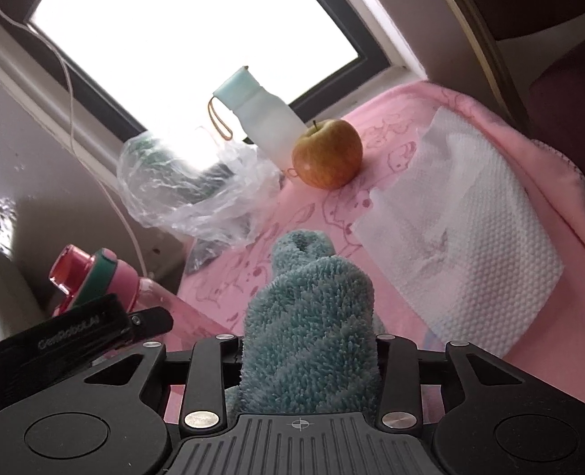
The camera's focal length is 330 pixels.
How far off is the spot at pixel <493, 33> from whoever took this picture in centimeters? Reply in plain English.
About 27.0 centimetres.
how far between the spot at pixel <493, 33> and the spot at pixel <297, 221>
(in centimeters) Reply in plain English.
Estimated: 32.0 centimetres.
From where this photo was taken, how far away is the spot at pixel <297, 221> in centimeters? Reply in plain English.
Its depth is about 38.4 centimetres.
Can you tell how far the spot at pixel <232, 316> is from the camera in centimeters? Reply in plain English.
It's roughly 35.4 centimetres from the lens.
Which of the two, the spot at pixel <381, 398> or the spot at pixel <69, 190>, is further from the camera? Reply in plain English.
The spot at pixel <69, 190> sits farther back.
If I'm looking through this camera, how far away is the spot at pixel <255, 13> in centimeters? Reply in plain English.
Maybe 47.8 centimetres.
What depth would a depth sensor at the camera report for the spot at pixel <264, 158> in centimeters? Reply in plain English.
Close to 42.5 centimetres.
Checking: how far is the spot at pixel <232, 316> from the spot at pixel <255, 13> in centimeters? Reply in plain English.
Estimated: 48.4 centimetres.
